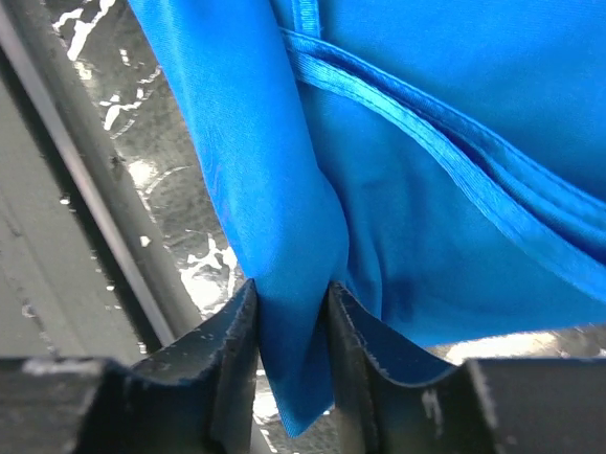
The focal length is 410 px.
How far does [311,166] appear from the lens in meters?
0.132

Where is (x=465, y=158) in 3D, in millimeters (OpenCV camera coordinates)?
(49, -21, 125)

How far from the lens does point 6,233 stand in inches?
8.73

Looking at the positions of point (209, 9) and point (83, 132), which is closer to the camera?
point (209, 9)

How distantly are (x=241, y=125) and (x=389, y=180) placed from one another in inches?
2.09

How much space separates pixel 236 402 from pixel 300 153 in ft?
0.253

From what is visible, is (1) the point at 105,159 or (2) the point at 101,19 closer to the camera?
(2) the point at 101,19

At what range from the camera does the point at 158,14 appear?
13.6cm

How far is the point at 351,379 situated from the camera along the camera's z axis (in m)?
0.081

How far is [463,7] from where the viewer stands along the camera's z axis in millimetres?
125

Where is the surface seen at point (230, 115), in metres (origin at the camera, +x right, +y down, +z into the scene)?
(-0.023, -0.035, 0.128)

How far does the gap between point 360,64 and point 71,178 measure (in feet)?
0.517

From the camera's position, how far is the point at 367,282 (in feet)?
0.483

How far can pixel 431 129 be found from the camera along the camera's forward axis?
12.7cm

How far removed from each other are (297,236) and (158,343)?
5.00 inches

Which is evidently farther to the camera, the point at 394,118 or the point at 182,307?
the point at 182,307

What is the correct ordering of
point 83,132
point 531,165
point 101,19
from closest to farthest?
point 531,165 → point 101,19 → point 83,132

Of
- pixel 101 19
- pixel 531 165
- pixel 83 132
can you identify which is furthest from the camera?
pixel 83 132

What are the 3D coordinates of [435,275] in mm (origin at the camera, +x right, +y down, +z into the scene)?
(46, 17, 142)

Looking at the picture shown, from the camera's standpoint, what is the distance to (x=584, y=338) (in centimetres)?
14.0

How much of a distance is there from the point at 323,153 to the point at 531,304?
0.085 meters

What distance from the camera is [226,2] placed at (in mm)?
129
